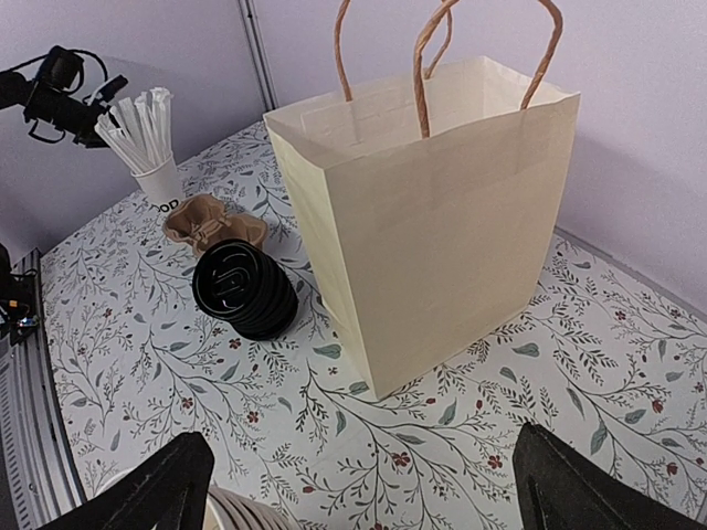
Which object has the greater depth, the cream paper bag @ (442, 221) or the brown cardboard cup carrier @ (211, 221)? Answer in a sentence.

The brown cardboard cup carrier is the more distant one.

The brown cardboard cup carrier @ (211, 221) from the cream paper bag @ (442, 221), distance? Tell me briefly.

Somewhere around 42.5 cm.

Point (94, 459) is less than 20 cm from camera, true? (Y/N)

N

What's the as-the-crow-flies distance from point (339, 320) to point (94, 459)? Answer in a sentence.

It's about 35.7 cm.

